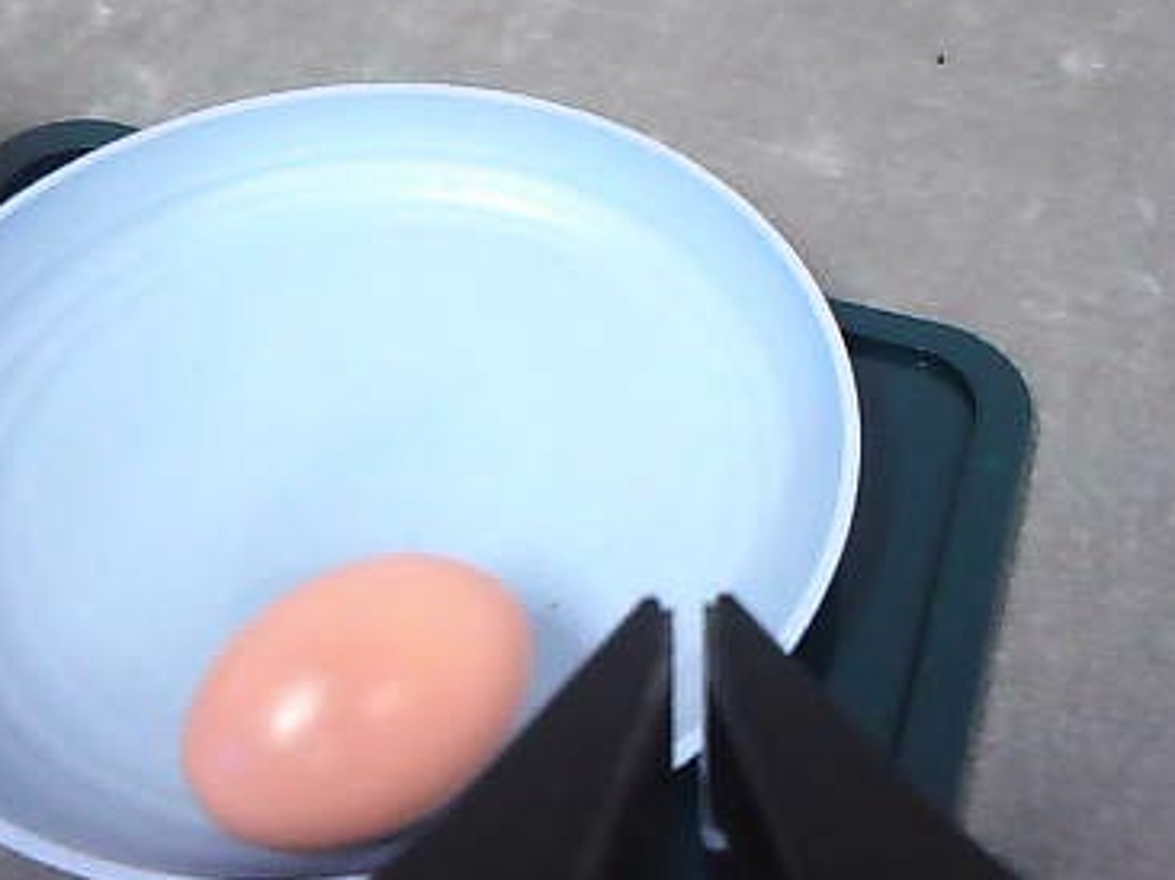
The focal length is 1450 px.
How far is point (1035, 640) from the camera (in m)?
0.294
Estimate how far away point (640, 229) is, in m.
0.345
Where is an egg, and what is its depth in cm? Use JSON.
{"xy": [367, 695], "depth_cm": 23.2}
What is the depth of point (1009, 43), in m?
0.438
